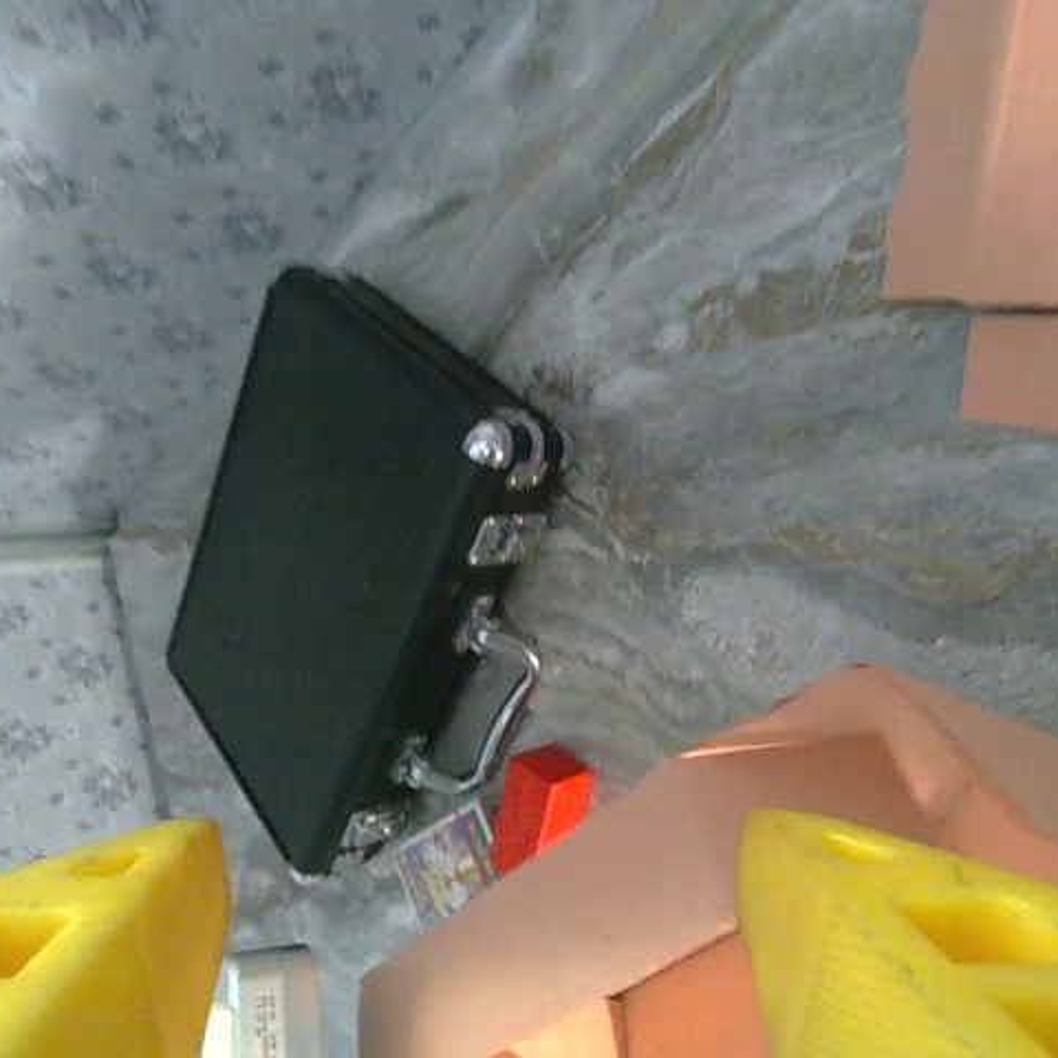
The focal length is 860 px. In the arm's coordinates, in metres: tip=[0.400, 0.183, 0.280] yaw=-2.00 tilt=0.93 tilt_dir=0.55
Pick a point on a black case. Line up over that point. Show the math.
Black case: pixel (384, 483)
Going straight down, the gripper lands at: (886, 717)
Gap right in the picture ~ -0.266 m
Gap up in the picture ~ 0.065 m
Picture right, in the arm's axes = (cos(yaw), sin(yaw)) = (cos(-2.00), sin(-2.00)) = (-0.416, -0.909)
Picture up, in the arm's axes = (-sin(yaw), cos(yaw)) = (0.909, -0.416)
Move = gap right * picture right + gap up * picture up = -0.266 * (-0.416, -0.909) + 0.065 * (0.909, -0.416) = (0.170, 0.215) m
Goal = tip + move = (0.400, 0.183) + (0.170, 0.215) = (0.570, 0.398) m
Length of the move = sqrt(0.170**2 + 0.215**2) = 0.274 m
Lined up to begin with (within 0.02 m)? 0.274 >= 0.02, so no
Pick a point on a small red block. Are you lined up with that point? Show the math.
Small red block: pixel (545, 783)
Going straight down, the gripper lands at: (886, 717)
Gap right in the picture ~ -0.208 m
Gap up in the picture ~ -0.075 m
Picture right, in the arm's axes = (cos(yaw), sin(yaw)) = (cos(-2.00), sin(-2.00)) = (-0.416, -0.909)
Picture up, in the arm's axes = (-sin(yaw), cos(yaw)) = (0.909, -0.416)
Move = gap right * picture right + gap up * picture up = -0.208 * (-0.416, -0.909) + (-0.075) * (0.909, -0.416) = (0.018, 0.220) m
Goal = tip + move = (0.400, 0.183) + (0.018, 0.220) = (0.418, 0.403) m
Length of the move = sqrt(0.018**2 + 0.220**2) = 0.221 m
Lined up (within 0.02 m)? 0.221 >= 0.02, so no
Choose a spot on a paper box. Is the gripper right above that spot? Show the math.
Paper box: pixel (629, 902)
Going straight down, the gripper lands at: (886, 717)
Gap right in the picture ~ -0.047 m
Gap up in the picture ~ -0.042 m
Picture right, in the arm's axes = (cos(yaw), sin(yaw)) = (cos(-2.00), sin(-2.00)) = (-0.416, -0.909)
Picture up, in the arm's axes = (-sin(yaw), cos(yaw)) = (0.909, -0.416)
Move = gap right * picture right + gap up * picture up = -0.047 * (-0.416, -0.909) + (-0.042) * (0.909, -0.416) = (-0.019, 0.060) m
Goal = tip + move = (0.400, 0.183) + (-0.019, 0.060) = (0.381, 0.243) m
Length of the move = sqrt((-0.019)**2 + 0.060**2) = 0.063 m
Lined up (within 0.02 m)? 0.063 >= 0.02, so no
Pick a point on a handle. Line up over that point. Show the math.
Handle: pixel (481, 638)
Going straight down, the gripper lands at: (886, 717)
Gap right in the picture ~ -0.246 m
Gap up in the picture ~ -0.010 m, ignoring height (the point only appears above the landing spot because of the viewpoint)
Picture right, in the arm's axes = (cos(yaw), sin(yaw)) = (cos(-2.00), sin(-2.00)) = (-0.416, -0.909)
Picture up, in the arm's axes = (-sin(yaw), cos(yaw)) = (0.909, -0.416)
Move = gap right * picture right + gap up * picture up = -0.246 * (-0.416, -0.909) + (-0.010) * (0.909, -0.416) = (0.093, 0.228) m
Goal = tip + move = (0.400, 0.183) + (0.093, 0.228) = (0.493, 0.411) m
Length of the move = sqrt(0.093**2 + 0.228**2) = 0.246 m
Lined up to begin with (within 0.02 m)? 0.246 >= 0.02, so no
